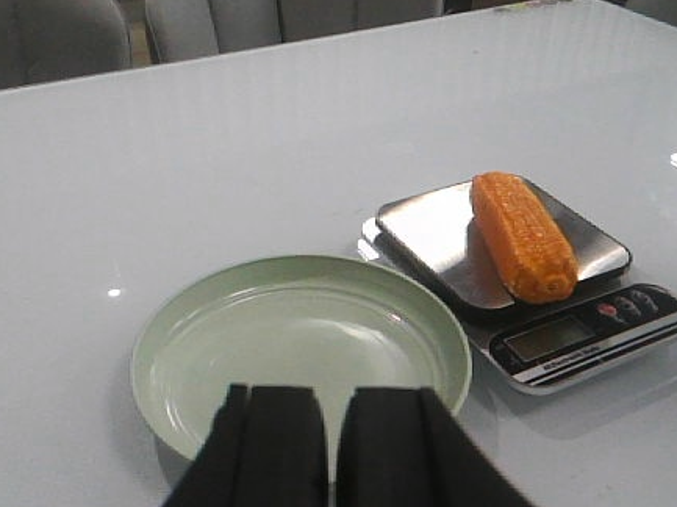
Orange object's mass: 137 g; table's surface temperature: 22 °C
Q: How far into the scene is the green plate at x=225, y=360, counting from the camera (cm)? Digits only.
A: 47.6
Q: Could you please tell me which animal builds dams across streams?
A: Beavers build dams across streams.
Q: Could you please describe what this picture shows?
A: A robot gripper is over a white table that holds a pale green plate and a digital scale with an orange, carrot-like object on it.
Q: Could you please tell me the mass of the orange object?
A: The mass of the orange object is 137 g.
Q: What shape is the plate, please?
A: The plate is round.
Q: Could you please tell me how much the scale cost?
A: I can't tell from the photo.
